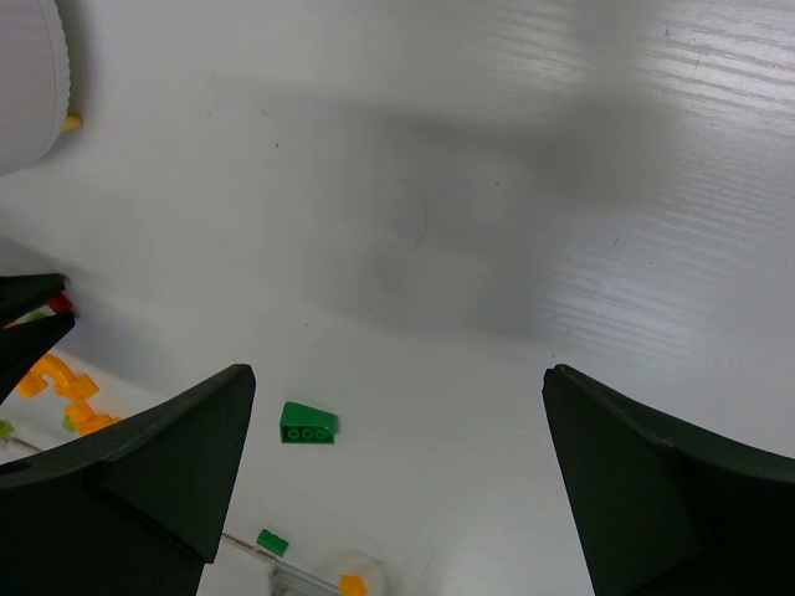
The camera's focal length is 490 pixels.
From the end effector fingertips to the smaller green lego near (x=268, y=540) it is 29.8 centimeters.
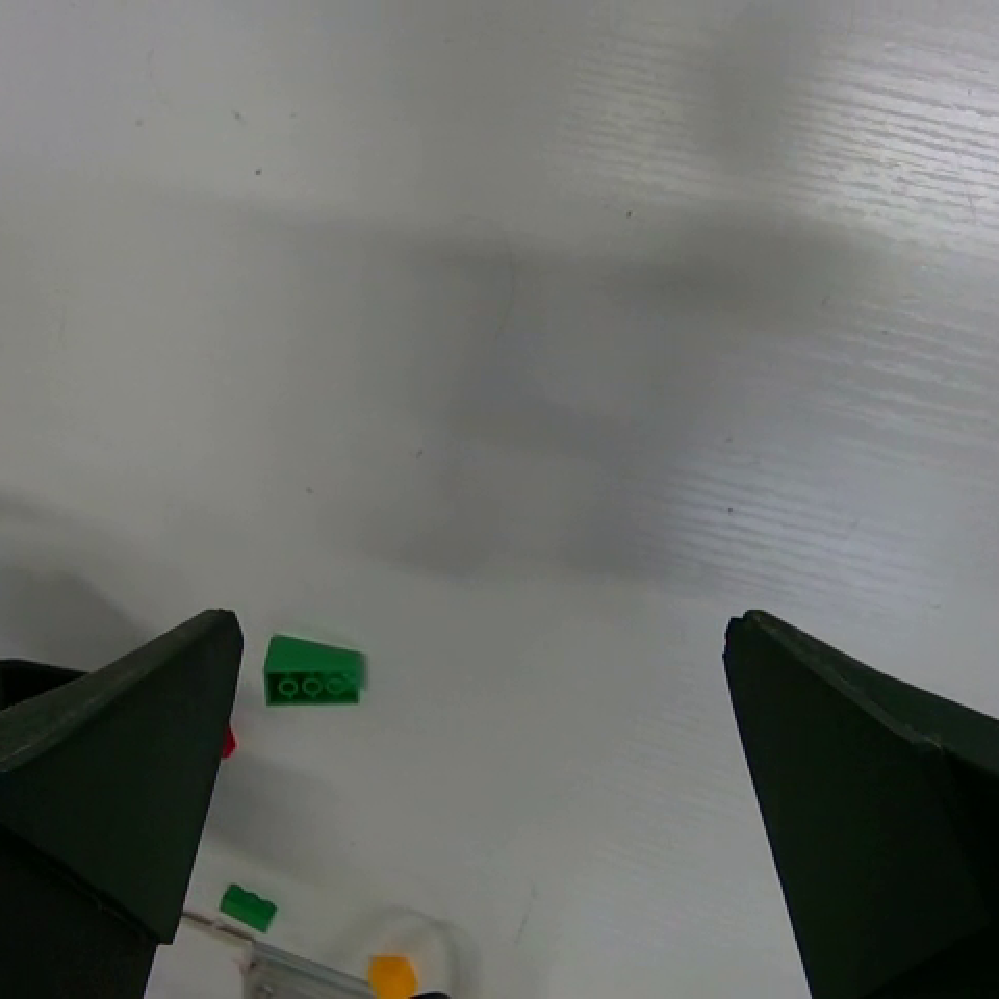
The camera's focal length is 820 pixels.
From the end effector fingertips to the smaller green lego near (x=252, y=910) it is 27.8 centimeters.
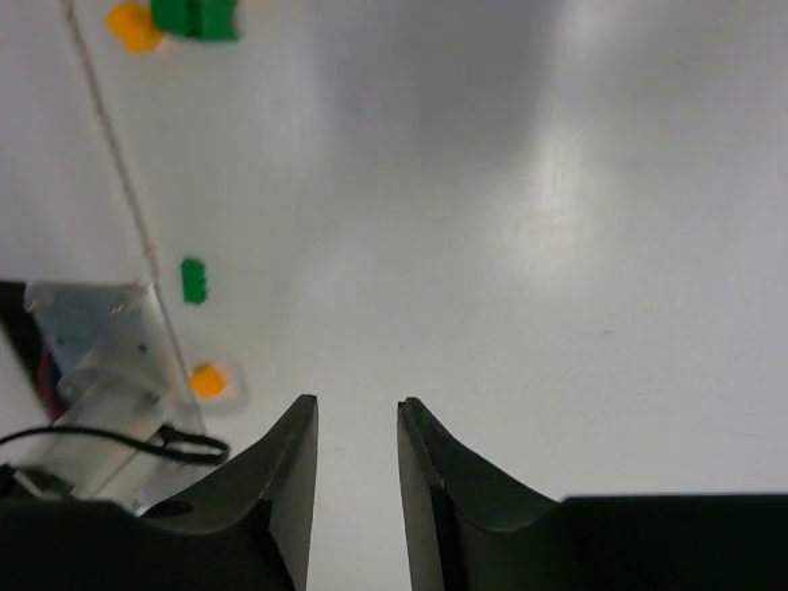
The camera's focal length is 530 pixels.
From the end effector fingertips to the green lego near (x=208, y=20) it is 15.8 centimeters.
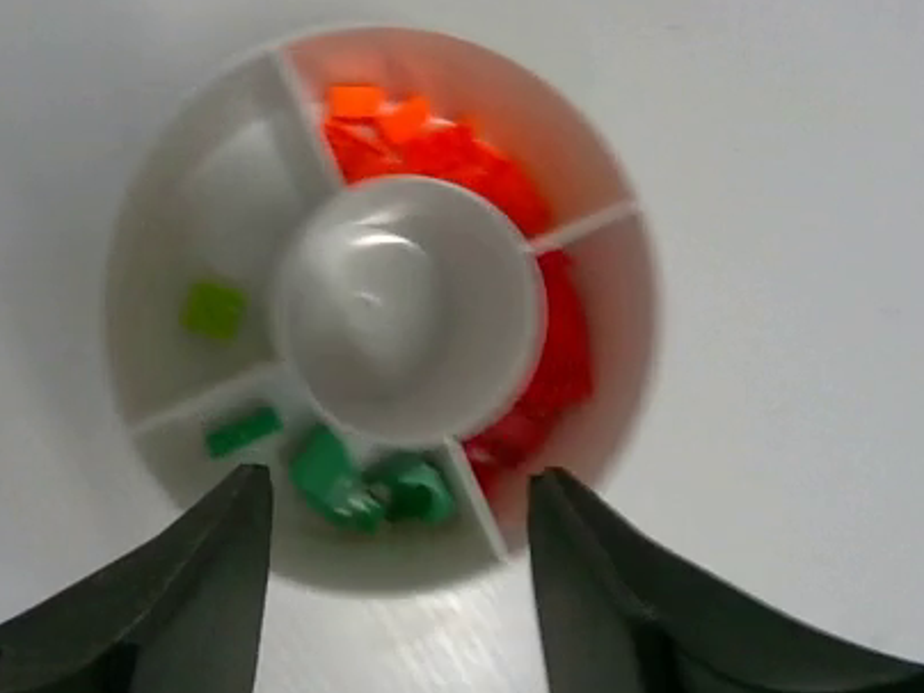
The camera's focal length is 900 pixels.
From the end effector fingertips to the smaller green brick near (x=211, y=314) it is 15.1 centimeters.
